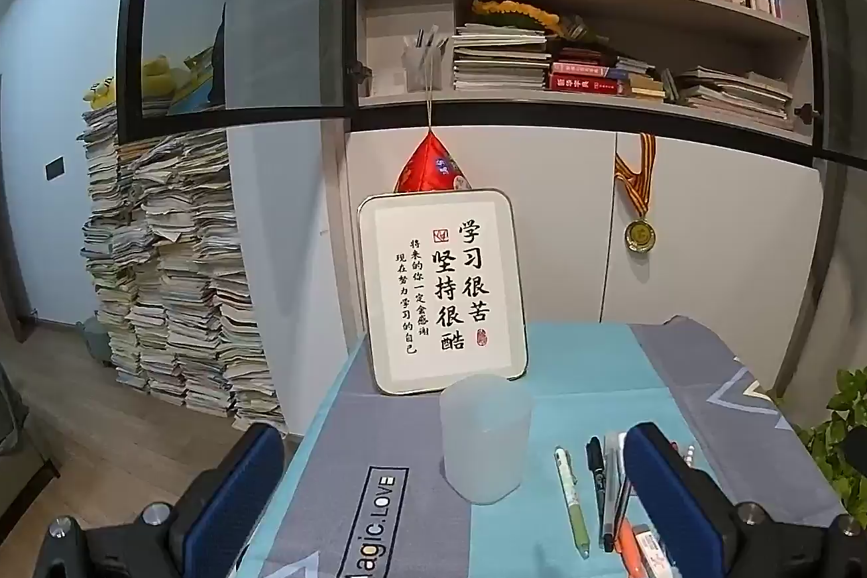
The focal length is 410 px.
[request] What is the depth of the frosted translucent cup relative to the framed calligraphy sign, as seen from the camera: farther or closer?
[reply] closer
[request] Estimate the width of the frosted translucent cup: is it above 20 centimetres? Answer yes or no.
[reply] no
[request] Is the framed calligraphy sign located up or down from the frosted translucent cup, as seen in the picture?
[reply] up
